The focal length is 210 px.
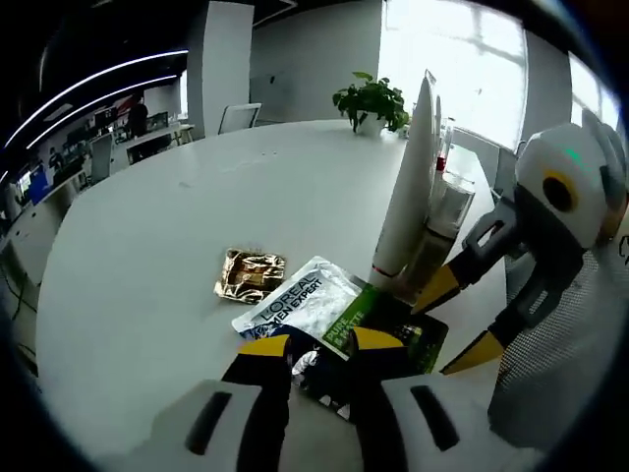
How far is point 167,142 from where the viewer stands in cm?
221.4

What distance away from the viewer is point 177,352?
0.125 m

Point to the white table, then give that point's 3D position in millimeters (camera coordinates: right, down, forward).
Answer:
(197, 217), at (-189, -27, 282)

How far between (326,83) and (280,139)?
2242 millimetres

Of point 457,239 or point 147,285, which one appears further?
point 457,239

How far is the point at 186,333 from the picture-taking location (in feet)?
0.462

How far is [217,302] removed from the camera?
0.569 ft

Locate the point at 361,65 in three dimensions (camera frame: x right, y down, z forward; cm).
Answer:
(51.8, -208.2, 187.5)

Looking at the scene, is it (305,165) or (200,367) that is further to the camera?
(305,165)

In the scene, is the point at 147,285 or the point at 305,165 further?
the point at 305,165

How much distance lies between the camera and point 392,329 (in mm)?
158

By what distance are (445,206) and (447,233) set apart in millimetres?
21

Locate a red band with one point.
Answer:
(441, 163)

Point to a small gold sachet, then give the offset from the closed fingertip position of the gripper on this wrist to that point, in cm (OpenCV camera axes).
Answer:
[251,273], offset (-6.6, -1.2, 7.6)

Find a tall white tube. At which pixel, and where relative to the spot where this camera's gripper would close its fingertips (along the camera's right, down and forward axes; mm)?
(408, 177), offset (58, -87, -6)

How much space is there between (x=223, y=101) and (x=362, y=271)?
291.3 centimetres

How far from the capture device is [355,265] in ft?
0.730

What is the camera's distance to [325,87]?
2273mm

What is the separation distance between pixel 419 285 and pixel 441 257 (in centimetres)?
3.8

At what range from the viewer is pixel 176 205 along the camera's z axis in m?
0.313

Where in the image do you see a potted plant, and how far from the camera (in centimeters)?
[371, 101], 78.4 centimeters

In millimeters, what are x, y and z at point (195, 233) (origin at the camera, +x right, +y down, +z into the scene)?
(-172, -3, 252)
